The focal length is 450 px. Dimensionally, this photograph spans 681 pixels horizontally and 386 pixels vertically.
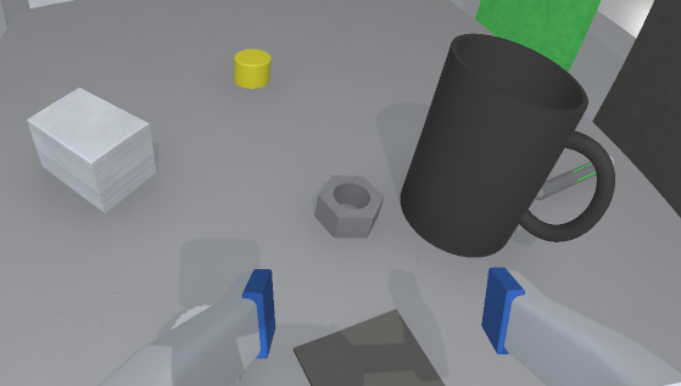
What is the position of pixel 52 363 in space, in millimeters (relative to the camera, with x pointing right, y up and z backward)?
(-129, -74, -162)

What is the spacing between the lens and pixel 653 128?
4.610 feet

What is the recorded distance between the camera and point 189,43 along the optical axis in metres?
0.38

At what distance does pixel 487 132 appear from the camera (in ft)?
0.64

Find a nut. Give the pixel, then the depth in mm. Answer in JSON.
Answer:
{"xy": [352, 196], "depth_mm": 258}

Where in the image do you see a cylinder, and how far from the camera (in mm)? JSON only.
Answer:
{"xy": [252, 68], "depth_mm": 325}

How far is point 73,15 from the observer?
16.23 inches

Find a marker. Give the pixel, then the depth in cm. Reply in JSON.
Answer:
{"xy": [567, 180], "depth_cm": 30.6}

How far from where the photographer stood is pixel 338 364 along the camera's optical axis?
18.7 centimetres

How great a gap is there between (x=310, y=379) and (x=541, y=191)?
0.20 metres

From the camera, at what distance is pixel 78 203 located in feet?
0.75

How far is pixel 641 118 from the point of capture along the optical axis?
57.14 inches

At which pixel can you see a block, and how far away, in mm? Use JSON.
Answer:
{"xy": [94, 147], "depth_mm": 209}

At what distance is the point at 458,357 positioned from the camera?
0.659 ft

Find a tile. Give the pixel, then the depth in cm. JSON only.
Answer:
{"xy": [373, 376], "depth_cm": 18.5}

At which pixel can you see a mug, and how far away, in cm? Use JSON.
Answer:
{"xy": [497, 149], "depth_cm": 19.7}

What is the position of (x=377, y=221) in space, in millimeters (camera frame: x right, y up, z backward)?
(21, -16, -257)

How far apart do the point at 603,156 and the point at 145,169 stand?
0.806ft
